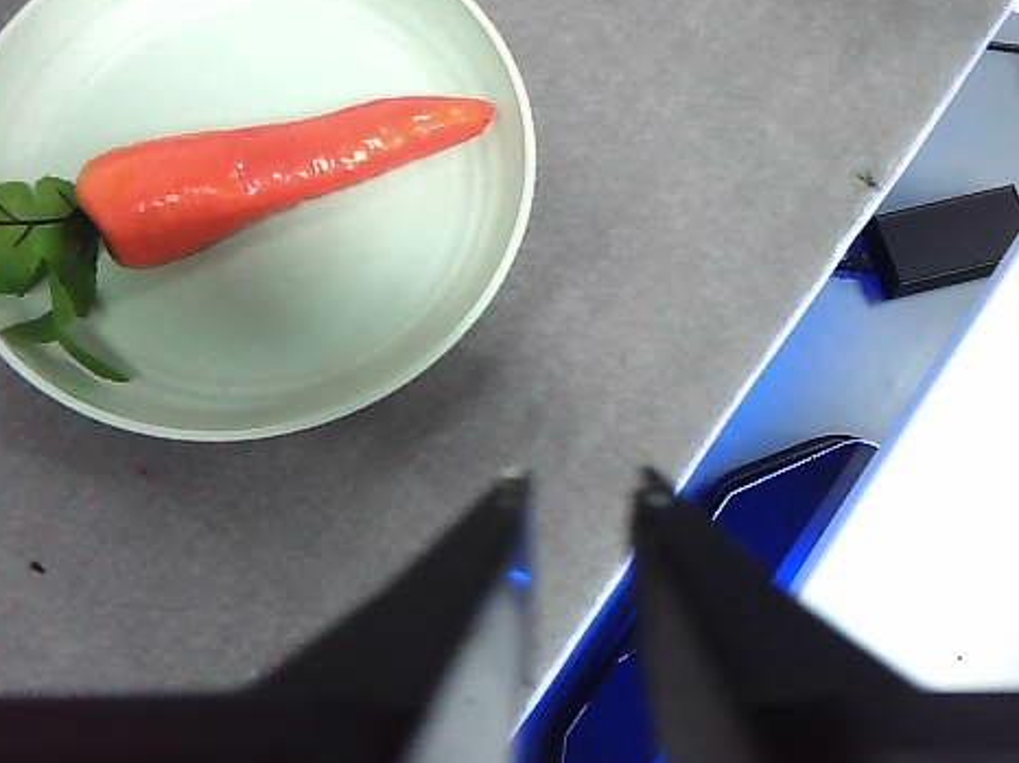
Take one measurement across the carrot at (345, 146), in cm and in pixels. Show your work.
Actual span: about 13.9 cm
Edges: (91, 219), (491, 105)
Span in the image = sqrt((491 - 91)^2 + (219 - 105)^2) = 416 px
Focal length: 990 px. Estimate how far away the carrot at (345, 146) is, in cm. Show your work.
Distance from the camera = focal length * actual span / span in the image = 990 * 13.9 / 416 = 33.1 cm
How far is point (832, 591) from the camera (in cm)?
32.7
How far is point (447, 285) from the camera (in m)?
0.350
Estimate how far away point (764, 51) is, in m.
0.392
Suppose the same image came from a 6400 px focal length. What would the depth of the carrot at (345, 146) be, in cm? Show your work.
Distance from the camera = focal length * actual span / span in the image = 6400 * 13.9 / 416 = 213.8 cm
